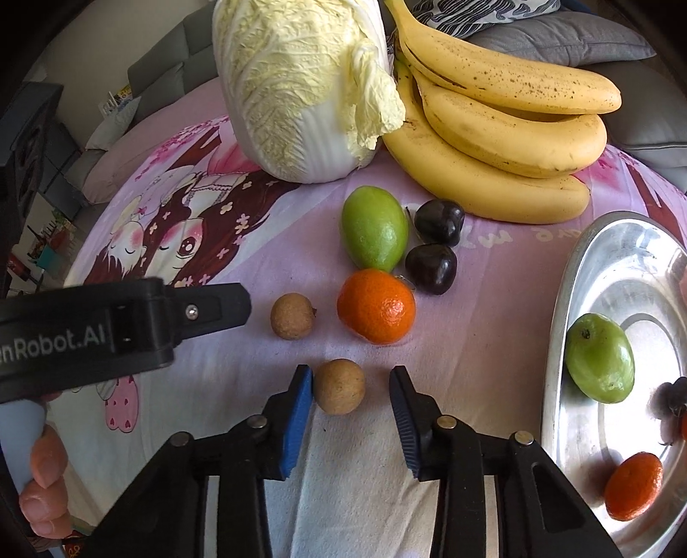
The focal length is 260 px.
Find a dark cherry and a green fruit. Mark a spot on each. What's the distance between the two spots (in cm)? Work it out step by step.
Dark cherry: pixel (430, 264), depth ≈ 13.1 cm
Green fruit: pixel (373, 219), depth ≈ 13.0 cm
Gap in the image plane ≈ 3.7 cm
Depth gap = 13.1 − 13.0 = 0.1 cm
Straight-line distance = √(gap in the image plane² + depth gap²) = √(3.7² + 0.1²) = 3.7 cm
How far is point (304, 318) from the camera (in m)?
0.131
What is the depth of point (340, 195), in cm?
18.1
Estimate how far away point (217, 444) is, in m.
0.067
